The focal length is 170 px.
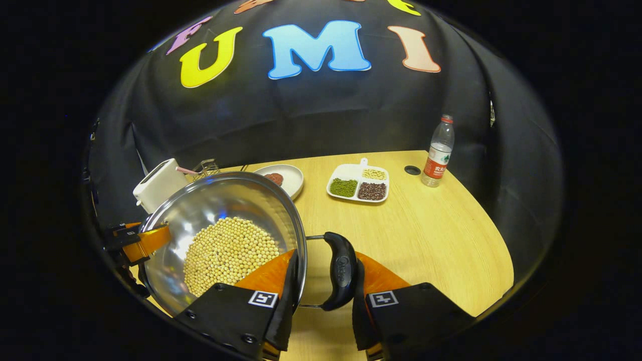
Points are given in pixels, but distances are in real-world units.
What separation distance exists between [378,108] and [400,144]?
195 millimetres

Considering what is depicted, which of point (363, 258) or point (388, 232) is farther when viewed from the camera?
point (388, 232)

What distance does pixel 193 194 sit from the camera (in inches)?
8.56

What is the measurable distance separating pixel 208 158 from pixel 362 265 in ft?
2.599

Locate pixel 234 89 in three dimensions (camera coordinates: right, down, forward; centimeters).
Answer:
(-32.9, -40.3, 43.9)

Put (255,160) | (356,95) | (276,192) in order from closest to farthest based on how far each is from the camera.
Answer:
1. (276,192)
2. (356,95)
3. (255,160)

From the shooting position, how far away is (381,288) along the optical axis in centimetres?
7.5

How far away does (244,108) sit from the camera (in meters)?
0.494

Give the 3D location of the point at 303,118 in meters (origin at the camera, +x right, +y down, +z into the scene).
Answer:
(-0.067, -0.270, 0.537)

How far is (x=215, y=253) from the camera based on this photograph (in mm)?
184

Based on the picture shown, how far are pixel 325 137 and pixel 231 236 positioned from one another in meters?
0.499

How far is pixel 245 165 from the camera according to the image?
2.116ft

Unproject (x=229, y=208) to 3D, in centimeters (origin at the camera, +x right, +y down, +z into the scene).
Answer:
(-15.6, 4.7, 23.8)

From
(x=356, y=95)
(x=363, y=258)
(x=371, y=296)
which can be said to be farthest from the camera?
(x=356, y=95)

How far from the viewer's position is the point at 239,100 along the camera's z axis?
0.471 m

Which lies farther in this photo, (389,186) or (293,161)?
(293,161)

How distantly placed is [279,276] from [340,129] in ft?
1.869

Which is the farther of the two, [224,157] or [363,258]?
[224,157]

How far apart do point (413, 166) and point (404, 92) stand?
0.319 metres

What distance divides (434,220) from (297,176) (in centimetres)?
40.4

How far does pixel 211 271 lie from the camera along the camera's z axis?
0.158m

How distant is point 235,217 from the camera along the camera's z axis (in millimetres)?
236

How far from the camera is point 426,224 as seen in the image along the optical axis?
0.297 m
